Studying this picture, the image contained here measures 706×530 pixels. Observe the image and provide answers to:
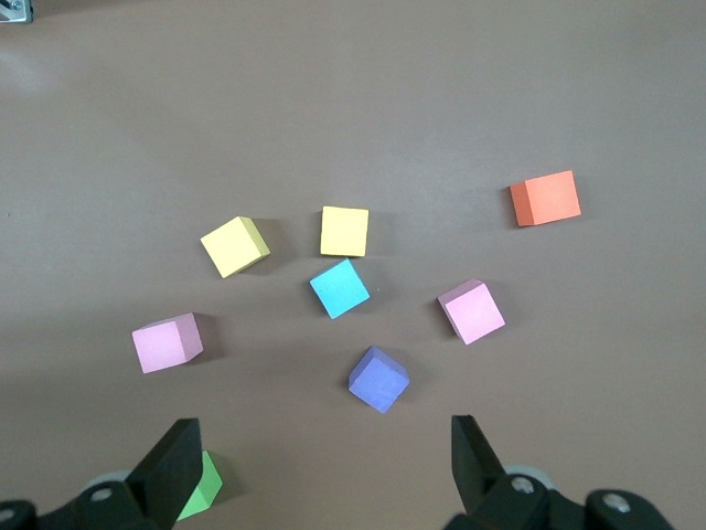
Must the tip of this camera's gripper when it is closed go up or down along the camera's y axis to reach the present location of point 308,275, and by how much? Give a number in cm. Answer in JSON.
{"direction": "up", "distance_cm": 4.7}

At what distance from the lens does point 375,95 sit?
0.602 meters

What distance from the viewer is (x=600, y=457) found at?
63.0 cm

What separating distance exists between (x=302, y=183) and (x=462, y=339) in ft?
1.018

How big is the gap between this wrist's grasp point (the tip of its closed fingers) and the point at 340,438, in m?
0.515

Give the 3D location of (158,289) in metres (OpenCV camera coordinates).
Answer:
(-0.293, 0.034, 0.631)

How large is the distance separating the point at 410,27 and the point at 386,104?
0.367 feet

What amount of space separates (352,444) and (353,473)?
4.5cm

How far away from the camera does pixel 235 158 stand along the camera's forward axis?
61.4 centimetres

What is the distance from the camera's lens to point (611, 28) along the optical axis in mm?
587

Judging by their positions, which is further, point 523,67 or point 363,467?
point 363,467

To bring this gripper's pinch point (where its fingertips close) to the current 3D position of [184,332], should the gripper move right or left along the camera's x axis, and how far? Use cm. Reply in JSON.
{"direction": "left", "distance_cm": 22.5}

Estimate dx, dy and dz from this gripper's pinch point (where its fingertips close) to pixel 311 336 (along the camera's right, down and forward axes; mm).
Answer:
(-54, 42, 466)

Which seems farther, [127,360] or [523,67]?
[127,360]

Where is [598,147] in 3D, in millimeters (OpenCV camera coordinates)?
(343, -169, 598)

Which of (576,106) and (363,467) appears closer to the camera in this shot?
(576,106)

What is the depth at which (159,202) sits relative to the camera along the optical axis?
2.039ft

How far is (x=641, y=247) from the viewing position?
60.6 centimetres

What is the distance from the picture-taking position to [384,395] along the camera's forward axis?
0.575m

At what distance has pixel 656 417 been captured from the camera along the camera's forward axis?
0.623 meters

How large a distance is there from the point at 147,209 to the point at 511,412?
2.015ft

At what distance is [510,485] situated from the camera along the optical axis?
105 millimetres

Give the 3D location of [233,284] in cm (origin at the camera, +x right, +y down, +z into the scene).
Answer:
(-18.0, 2.6, 62.7)

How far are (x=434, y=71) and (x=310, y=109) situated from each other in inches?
7.17

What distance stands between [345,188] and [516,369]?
14.30 inches
